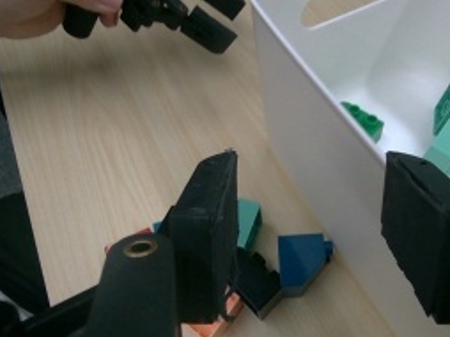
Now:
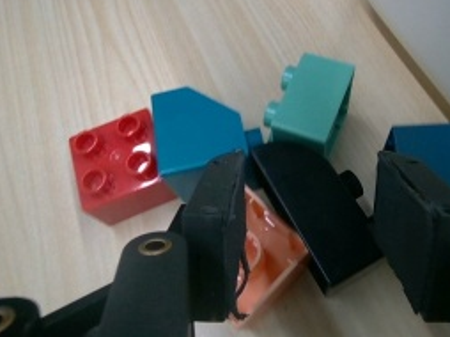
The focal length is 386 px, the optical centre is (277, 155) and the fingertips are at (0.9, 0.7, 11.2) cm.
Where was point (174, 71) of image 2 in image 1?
[161, 198]
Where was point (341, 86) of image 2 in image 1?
[253, 215]
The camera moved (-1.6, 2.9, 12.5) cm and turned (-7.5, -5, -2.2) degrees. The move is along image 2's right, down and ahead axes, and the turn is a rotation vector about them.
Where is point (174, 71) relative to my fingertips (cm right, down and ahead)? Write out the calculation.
Match in image 1: (161, 198)
Lens distortion: small
Corrected for the turn = (161, 198) rotated by (7.5, 5, 2.2) degrees = (197, 143)
Disparity in y = 143 − 71 = 72 px
Pixels from centre = 143 − 155 = -12 px
Depth = (focal length × move down − pixels from centre × move ahead) ÷ disparity = (386 × 2.9 − (-12) × 12.5) ÷ 72 = (1119.4 − (-150)) ÷ 72 = 1269.4 ÷ 72 = 17.6 cm
Right of the camera = (x − centre x) × depth ÷ focal length = (174 − 277) × 17.6 ÷ 386 = -4.7 cm
Down from the camera = (y − centre y) × depth ÷ focal length = (71 − 155) × 17.6 ÷ 386 = -3.8 cm
Offset = (right, down, depth) − fingertips = (-4.7, -3.8, 17.6) − (0.9, 0.7, 11.2) = (-5.6, -4.5, 6.4) cm
Between the fingers? no
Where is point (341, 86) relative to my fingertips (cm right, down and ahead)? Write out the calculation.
Match in image 1: (253, 215)
Lens distortion: small
Corrected for the turn = (253, 215) rotated by (7.5, 5, 2.2) degrees = (286, 164)
Disparity in y = 164 − 86 = 78 px
Pixels from centre = 164 − 155 = 9 px
Depth = (focal length × move down − pixels from centre × move ahead) ÷ disparity = (386 × 2.9 − 9 × 12.5) ÷ 78 = (1119.4 − 112.5) ÷ 78 = 1006.9 ÷ 78 = 12.9 cm
Right of the camera = (x − centre x) × depth ÷ focal length = (341 − 277) × 12.9 ÷ 386 = 2.1 cm
Down from the camera = (y − centre y) × depth ÷ focal length = (86 − 155) × 12.9 ÷ 386 = -2.3 cm
Offset = (right, down, depth) − fingertips = (2.1, -2.3, 12.9) − (0.9, 0.7, 11.2) = (1.2, -3.0, 1.7) cm
Between the fingers? no
